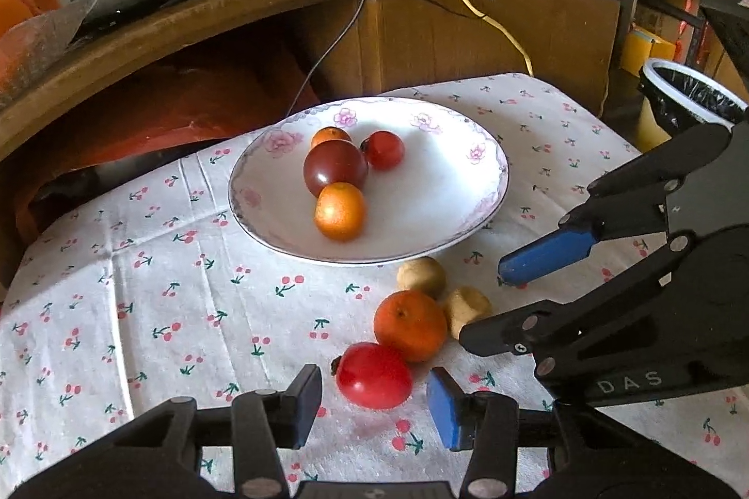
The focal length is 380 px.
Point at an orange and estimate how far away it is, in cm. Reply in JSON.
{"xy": [410, 323], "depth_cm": 17.2}
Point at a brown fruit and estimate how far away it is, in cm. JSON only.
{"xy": [335, 160], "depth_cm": 22.7}
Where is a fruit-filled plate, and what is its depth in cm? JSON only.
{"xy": [281, 186], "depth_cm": 25.9}
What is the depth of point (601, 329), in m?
0.097
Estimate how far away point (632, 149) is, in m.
0.284
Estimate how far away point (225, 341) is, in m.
0.198
